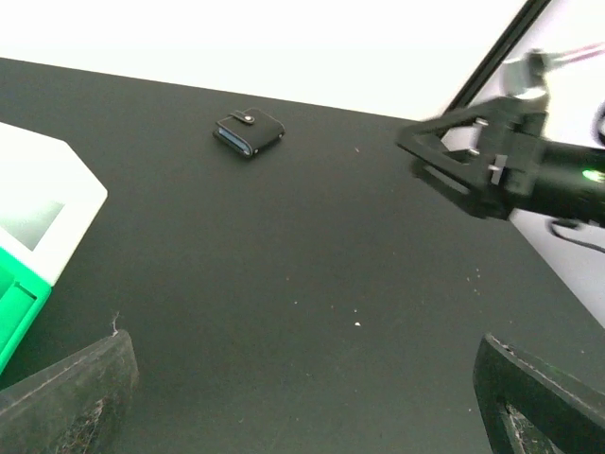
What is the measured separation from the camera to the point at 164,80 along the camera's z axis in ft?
2.083

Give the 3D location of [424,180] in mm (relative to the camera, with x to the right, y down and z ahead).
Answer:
(119, -49, 362)

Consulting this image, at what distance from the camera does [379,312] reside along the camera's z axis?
0.465 metres

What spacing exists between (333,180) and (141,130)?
29.7cm

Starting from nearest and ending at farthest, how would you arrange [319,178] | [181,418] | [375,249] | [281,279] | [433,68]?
[181,418] < [281,279] < [375,249] < [319,178] < [433,68]

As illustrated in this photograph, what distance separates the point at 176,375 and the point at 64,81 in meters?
0.446

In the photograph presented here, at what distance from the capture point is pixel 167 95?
0.589 meters

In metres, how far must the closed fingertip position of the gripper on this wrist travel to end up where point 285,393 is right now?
0.285

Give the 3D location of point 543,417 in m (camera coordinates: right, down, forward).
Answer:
(0.045, 0.035, 0.069)

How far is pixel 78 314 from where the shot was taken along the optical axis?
326 millimetres

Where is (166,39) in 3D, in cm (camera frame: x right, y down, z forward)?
(-21.5, -30.1, 58.1)

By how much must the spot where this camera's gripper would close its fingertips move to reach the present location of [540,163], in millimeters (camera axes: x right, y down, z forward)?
(172, -82, 172)

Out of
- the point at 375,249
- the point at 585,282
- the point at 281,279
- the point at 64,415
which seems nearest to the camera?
the point at 64,415

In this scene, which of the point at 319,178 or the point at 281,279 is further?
the point at 319,178

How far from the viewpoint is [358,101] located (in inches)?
33.15

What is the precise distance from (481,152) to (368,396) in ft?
0.870

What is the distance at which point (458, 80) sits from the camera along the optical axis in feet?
2.941

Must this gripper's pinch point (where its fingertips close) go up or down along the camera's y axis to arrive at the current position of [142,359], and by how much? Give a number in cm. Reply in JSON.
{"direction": "down", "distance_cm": 8.0}

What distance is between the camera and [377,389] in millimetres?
395

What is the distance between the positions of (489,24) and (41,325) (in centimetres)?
94.3

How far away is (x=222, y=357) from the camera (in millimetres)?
352

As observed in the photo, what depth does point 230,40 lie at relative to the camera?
0.620 metres

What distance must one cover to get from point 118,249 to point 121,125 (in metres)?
0.212

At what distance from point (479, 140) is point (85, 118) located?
47.7 cm

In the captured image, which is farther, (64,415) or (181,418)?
(181,418)

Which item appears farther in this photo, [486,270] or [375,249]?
[486,270]

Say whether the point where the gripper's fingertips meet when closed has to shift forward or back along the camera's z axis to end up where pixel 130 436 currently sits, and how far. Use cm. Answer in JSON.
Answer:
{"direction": "forward", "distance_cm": 18.8}
